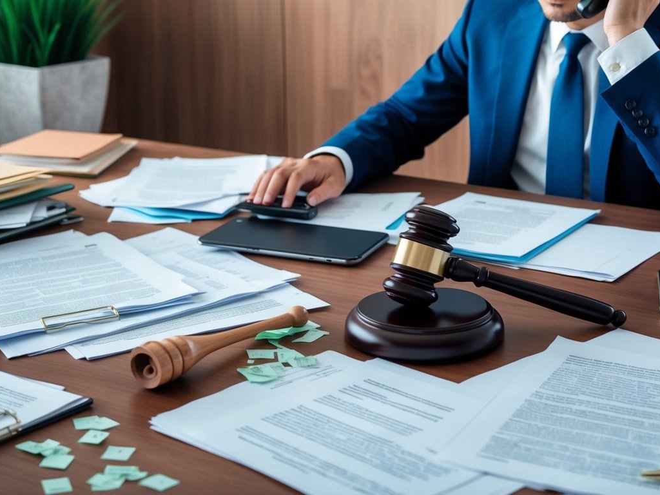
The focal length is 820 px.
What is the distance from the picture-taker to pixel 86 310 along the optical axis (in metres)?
0.98

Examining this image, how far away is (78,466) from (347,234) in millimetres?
666

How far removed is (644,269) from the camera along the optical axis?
1139mm

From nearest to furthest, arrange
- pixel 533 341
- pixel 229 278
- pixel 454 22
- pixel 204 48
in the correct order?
pixel 533 341 < pixel 229 278 < pixel 454 22 < pixel 204 48

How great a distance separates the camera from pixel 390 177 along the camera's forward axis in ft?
5.51

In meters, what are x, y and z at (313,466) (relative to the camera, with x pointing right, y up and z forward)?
(-0.01, -0.18, 0.67)

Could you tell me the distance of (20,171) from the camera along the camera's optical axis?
1375 mm

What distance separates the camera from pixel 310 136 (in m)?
3.63

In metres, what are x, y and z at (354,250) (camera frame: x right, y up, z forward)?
(0.04, 0.00, 1.20)

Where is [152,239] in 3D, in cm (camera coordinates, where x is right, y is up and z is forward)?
(-28, 1, 130)

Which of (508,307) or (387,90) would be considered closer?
(508,307)

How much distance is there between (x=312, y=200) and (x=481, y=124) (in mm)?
586

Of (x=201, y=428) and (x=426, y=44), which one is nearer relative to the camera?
(x=201, y=428)

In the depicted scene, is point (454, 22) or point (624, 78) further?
point (454, 22)

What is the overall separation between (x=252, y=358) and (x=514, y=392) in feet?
0.90

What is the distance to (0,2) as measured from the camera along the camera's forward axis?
2907mm

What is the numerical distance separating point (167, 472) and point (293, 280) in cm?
47

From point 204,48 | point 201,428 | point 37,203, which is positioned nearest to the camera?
point 201,428

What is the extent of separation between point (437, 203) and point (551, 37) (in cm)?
54

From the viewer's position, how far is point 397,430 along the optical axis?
725 mm

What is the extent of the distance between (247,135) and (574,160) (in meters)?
2.31

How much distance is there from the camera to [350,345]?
903 mm

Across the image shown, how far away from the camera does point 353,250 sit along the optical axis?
120cm
